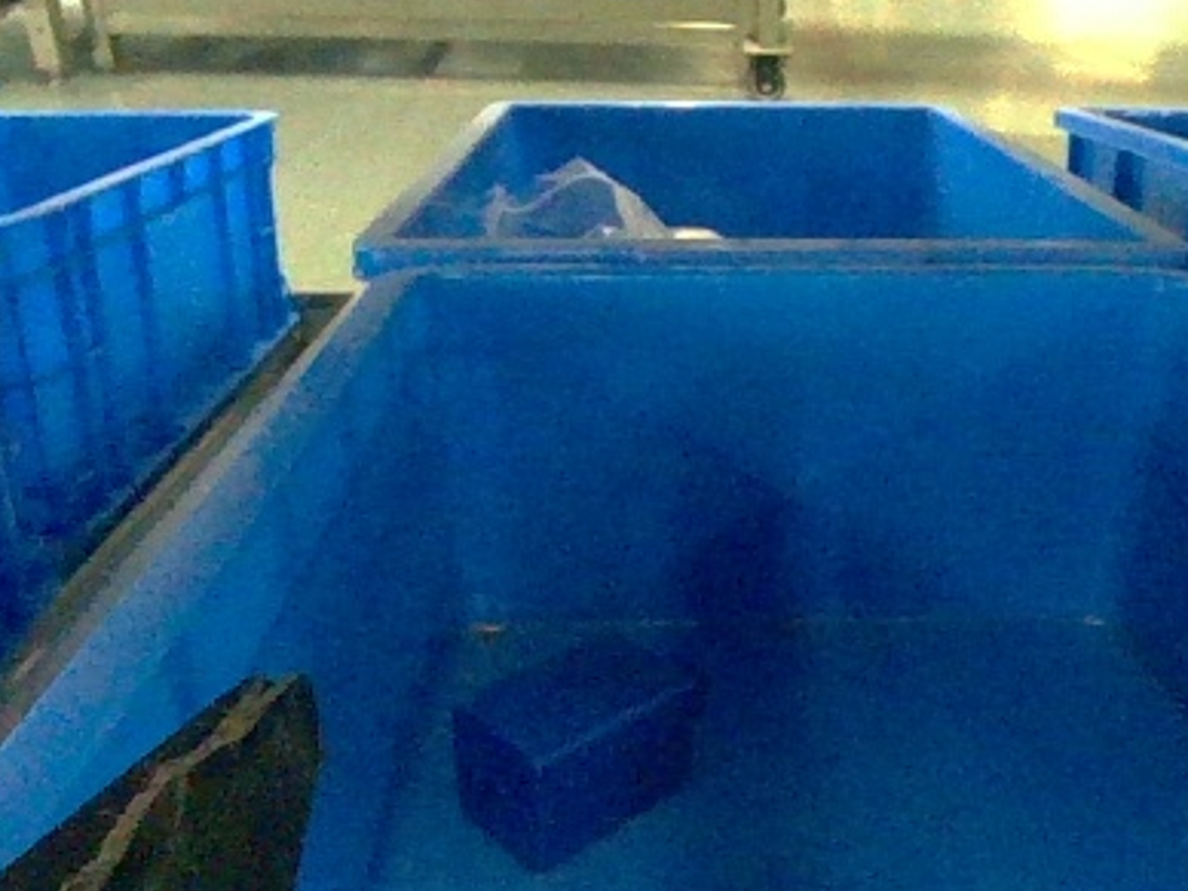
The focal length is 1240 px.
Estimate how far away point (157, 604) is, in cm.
23.6
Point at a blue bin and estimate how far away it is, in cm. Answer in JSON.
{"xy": [941, 163], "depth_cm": 87.9}
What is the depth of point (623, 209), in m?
0.697
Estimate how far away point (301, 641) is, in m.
0.312
